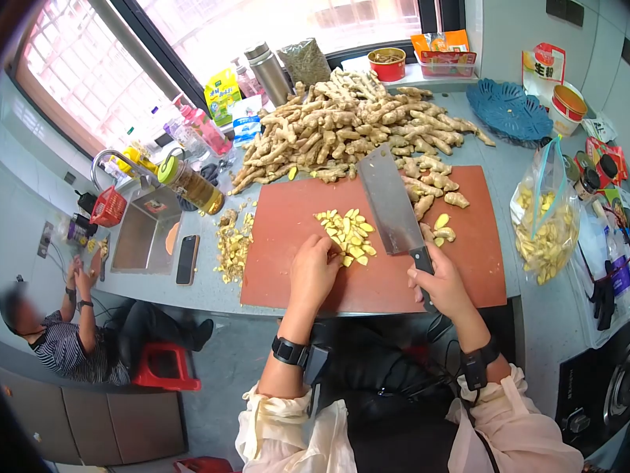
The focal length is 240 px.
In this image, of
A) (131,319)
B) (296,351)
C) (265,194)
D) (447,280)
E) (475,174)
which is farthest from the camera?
(131,319)

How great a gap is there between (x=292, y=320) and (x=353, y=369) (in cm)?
25.4

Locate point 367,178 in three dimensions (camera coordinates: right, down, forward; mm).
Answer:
(92, -102, 410)

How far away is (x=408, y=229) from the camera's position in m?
0.362

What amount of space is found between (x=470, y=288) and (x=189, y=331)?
1515mm

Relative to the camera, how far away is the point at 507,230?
36.4 cm

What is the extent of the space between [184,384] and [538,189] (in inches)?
78.91

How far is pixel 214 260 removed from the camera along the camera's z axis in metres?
0.599

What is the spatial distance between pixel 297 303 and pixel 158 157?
3.529ft

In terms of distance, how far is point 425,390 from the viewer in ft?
1.383

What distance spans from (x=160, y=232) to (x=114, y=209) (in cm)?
31.6

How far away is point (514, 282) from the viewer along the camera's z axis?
32.7 cm

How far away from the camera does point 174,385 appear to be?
120.4 centimetres

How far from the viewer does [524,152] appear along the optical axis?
401 mm

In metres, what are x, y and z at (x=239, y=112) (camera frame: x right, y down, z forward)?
(-0.264, -0.418, 0.721)

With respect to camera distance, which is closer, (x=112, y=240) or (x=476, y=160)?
(x=476, y=160)

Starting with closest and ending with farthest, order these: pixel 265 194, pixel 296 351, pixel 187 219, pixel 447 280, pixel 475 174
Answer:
pixel 447 280
pixel 296 351
pixel 475 174
pixel 265 194
pixel 187 219

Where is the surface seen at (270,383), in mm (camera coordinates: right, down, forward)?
(-73, 229, 324)

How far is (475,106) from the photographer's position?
18.87 inches

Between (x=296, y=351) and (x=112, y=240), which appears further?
(x=112, y=240)

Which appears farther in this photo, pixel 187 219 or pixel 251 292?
pixel 187 219

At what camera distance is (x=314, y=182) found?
556 millimetres

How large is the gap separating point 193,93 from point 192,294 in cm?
71.8
